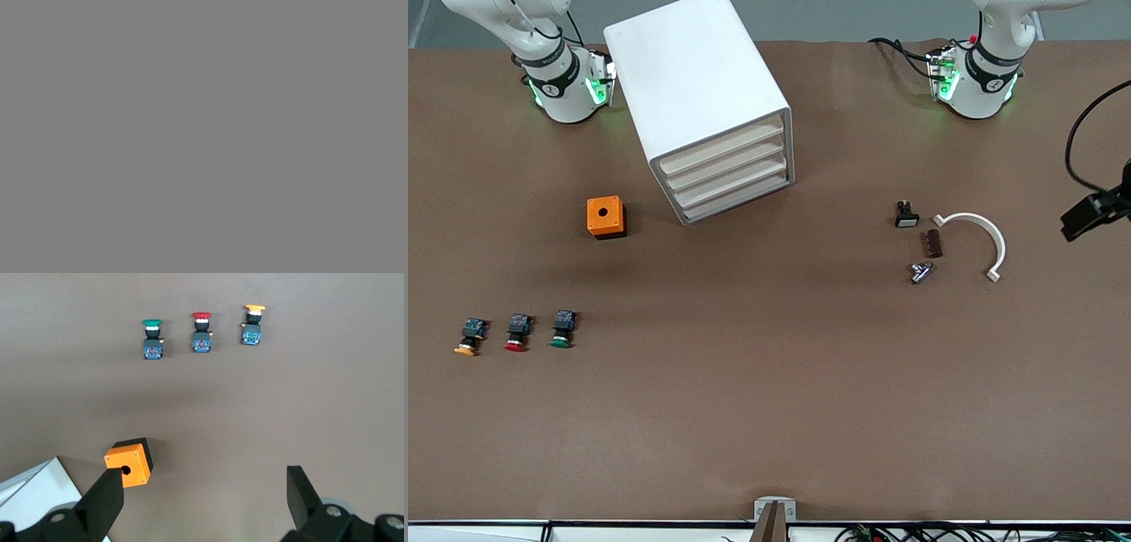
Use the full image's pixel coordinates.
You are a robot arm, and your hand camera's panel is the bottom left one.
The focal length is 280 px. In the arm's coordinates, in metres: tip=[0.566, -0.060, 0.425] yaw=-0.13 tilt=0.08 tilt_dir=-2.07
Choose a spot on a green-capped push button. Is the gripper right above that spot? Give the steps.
Green-capped push button: pixel (153, 338)
Going straight down, the gripper lands at: (221, 359)
Offset right in the image ≈ -0.135 m
Offset up in the image ≈ 0.048 m
Image right, in the arm's axes = (cos(yaw), sin(yaw)) = (cos(-0.13), sin(-0.13)) = (0.992, -0.130)
Image up, in the arm's axes = (-sin(yaw), cos(yaw)) = (0.130, 0.992)
Move = offset right * image right + offset up * image up = -0.135 * (0.992, -0.130) + 0.048 * (0.130, 0.992) = (-0.128, 0.065) m
Goal = tip + move = (0.566, -0.060) + (-0.128, 0.065) = (0.438, 0.005) m
Length of the move = sqrt((-0.128)^2 + 0.065^2) = 0.144 m
Lined up (within 0.02 m)? 0.144 >= 0.02, so no
